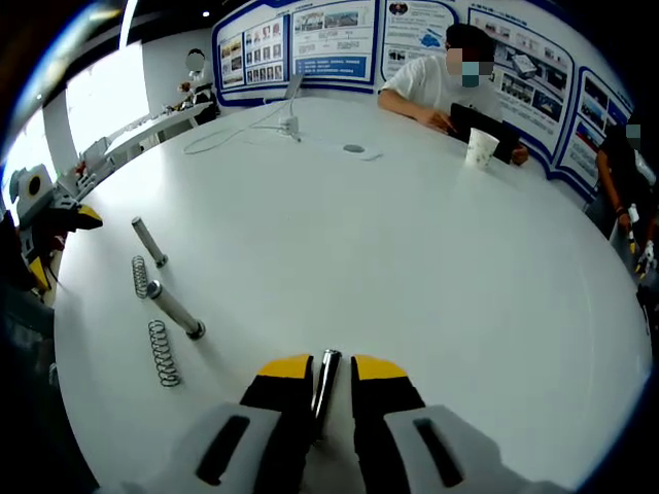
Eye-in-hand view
What's the depth of point x=265, y=119 in this frame? Answer in a sentence. The camera is separated from point x=265, y=119 by 0.554m.
What's the depth of point x=231, y=87 in this frame? Answer in a sentence. The camera is separated from point x=231, y=87 by 2.789m.
What's the depth of point x=280, y=153 in this frame? Answer in a sentence. The camera is separated from point x=280, y=153 by 0.346m.
What's the depth of point x=159, y=291 in this frame? Answer in a sentence. The camera is separated from point x=159, y=291 by 0.091m.
What's the depth of point x=416, y=315 in this frame? Answer in a sentence. The camera is separated from point x=416, y=315 by 0.151m.
What's the depth of point x=328, y=242 in this frame? Answer in a sentence. The camera is separated from point x=328, y=242 by 0.200m.
